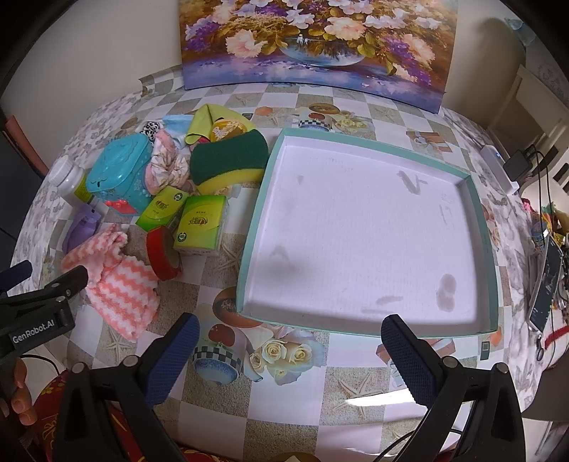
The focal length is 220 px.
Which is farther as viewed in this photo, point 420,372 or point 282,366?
point 282,366

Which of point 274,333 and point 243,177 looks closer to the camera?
point 274,333

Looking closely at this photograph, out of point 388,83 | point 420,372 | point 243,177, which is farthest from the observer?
point 388,83

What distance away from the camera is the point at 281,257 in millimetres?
220

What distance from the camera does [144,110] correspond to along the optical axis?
36.1 centimetres

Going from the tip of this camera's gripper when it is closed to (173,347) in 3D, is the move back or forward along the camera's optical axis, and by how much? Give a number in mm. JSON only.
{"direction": "back", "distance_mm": 54}

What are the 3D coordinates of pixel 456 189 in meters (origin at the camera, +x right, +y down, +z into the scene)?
(0.264, -0.096, 0.259)

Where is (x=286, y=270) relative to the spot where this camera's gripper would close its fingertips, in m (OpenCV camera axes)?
(-0.003, -0.017, 0.085)

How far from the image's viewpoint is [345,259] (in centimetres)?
21.8

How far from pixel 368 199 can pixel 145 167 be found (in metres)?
0.269

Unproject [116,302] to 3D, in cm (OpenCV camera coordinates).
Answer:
(-18.8, 5.7, 17.9)

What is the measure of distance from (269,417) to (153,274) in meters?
0.191

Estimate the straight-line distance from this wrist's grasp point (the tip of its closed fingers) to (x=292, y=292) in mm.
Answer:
78

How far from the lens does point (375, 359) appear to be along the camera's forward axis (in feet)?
0.598

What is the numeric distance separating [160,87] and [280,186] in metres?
0.518

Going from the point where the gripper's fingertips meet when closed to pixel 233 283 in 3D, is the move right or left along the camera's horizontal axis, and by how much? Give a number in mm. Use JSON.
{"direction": "left", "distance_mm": 56}

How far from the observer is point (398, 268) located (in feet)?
0.703

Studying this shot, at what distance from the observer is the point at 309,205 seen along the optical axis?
0.793 feet

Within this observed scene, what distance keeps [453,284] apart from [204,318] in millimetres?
284

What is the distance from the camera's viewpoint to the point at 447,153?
0.293m

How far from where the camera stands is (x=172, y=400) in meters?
0.162

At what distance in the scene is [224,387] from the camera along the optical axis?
17.2cm

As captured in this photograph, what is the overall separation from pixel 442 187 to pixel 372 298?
0.214 metres

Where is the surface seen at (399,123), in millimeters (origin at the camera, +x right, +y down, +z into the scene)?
(204, -233, 313)

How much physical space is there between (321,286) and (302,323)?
40 mm

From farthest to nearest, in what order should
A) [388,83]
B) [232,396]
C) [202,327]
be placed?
[388,83] > [202,327] > [232,396]

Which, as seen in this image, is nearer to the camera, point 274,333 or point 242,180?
point 274,333
